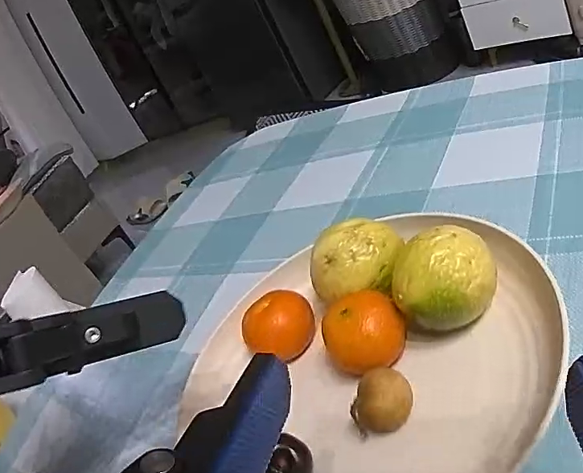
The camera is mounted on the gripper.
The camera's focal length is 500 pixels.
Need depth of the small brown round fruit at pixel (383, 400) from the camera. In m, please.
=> 0.193 metres
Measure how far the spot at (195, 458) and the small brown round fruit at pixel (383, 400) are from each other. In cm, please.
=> 12.7 centimetres
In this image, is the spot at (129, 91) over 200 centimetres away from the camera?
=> Yes
